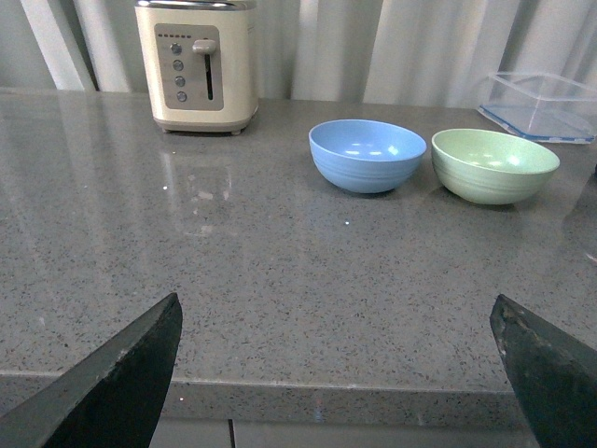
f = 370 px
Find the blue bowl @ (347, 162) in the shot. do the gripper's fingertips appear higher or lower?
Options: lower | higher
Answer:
lower
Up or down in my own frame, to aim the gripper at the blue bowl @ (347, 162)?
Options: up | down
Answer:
down
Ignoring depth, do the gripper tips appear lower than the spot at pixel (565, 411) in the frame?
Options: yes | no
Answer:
no
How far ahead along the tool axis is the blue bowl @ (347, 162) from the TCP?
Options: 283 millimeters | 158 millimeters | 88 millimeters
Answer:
283 millimeters
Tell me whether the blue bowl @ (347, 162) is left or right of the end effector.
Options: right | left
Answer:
right
